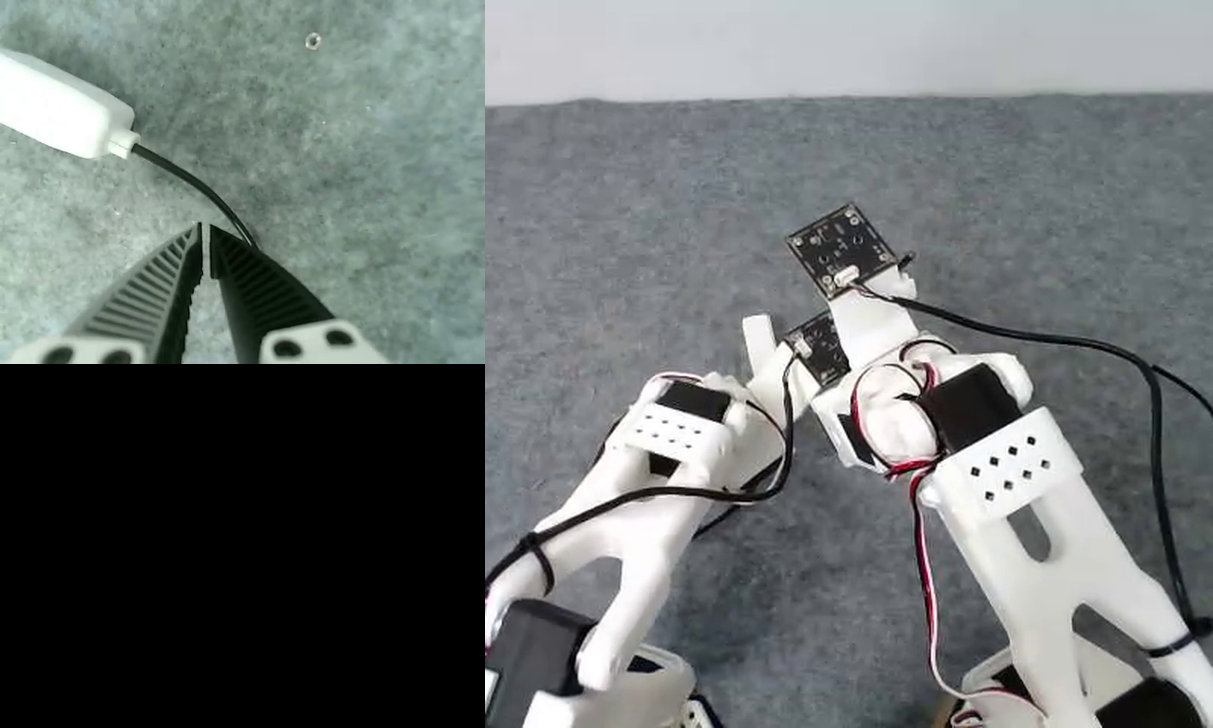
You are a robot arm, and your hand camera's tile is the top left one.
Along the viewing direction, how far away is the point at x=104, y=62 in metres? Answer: Around 0.128 metres
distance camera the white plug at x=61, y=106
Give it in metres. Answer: Around 0.108 metres
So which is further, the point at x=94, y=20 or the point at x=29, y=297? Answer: The point at x=29, y=297
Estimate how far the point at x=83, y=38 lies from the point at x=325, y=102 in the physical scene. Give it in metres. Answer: Around 0.091 metres
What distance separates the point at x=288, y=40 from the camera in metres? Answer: Around 0.116 metres
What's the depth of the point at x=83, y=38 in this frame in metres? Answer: Around 0.128 metres
